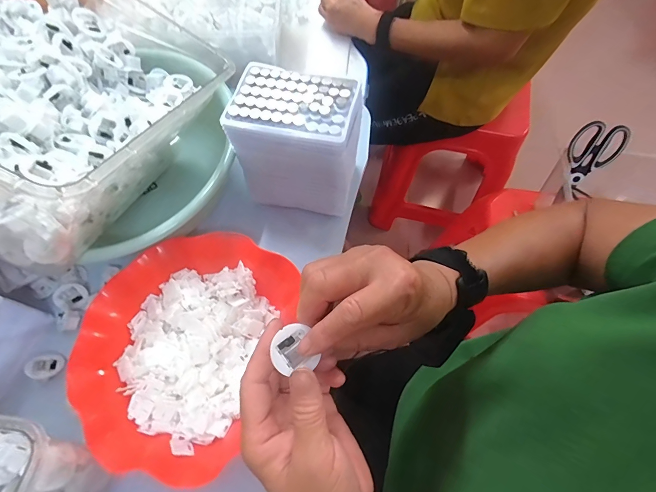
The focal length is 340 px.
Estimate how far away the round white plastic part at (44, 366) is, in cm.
37.0
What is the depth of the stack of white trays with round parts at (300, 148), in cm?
40.7
